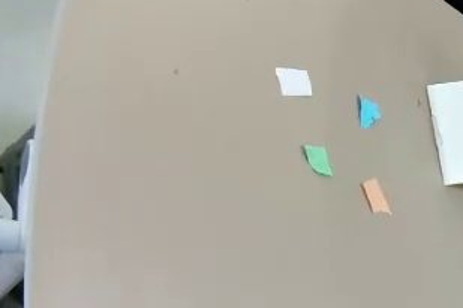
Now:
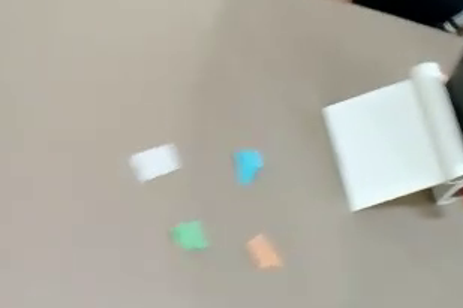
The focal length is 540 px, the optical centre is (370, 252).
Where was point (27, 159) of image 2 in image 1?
[179, 35]
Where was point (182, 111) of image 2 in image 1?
[318, 45]
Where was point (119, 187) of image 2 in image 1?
[259, 92]
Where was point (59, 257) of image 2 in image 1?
[195, 138]
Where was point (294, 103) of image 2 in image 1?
[406, 73]
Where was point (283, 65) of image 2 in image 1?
[399, 37]
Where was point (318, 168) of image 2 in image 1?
[420, 136]
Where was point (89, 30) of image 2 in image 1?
out of view
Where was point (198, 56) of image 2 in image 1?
[334, 3]
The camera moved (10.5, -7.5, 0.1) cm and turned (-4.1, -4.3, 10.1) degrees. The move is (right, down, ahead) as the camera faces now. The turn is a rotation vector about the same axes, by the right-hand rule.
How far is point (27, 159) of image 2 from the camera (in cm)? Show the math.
In image 1: (179, 35)
Lens distortion: too large to triangulate
Depth by eye ≈ 30.3 cm
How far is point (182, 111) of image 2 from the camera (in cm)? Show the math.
In image 1: (318, 45)
Lens distortion: too large to triangulate
Depth by eye ≈ 39.2 cm
